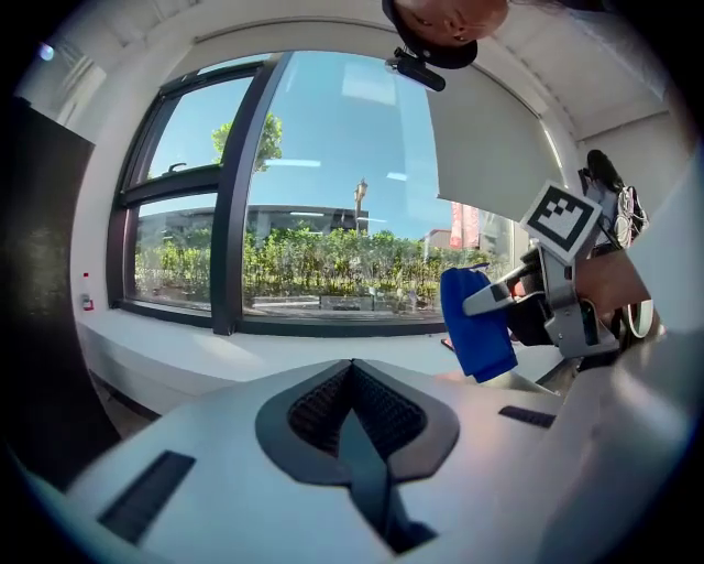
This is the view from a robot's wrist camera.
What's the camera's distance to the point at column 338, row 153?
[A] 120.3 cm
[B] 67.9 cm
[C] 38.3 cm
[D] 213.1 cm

[B]

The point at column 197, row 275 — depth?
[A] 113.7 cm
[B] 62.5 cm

[B]

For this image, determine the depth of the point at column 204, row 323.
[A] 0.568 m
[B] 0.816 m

[A]

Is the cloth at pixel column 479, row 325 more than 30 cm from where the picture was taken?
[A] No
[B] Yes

[A]

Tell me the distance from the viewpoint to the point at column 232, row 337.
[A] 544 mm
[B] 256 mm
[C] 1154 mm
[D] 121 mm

[A]

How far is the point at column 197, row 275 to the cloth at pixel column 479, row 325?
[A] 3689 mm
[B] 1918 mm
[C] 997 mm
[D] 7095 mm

[C]

